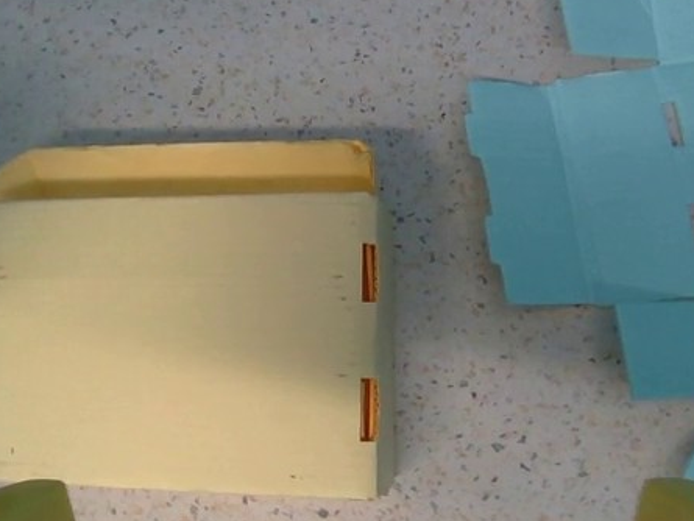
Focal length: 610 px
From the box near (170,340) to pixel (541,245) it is 142 mm.
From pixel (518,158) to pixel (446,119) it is 38 mm.
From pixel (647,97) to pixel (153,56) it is 222 mm.
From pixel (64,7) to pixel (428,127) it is 192 mm.
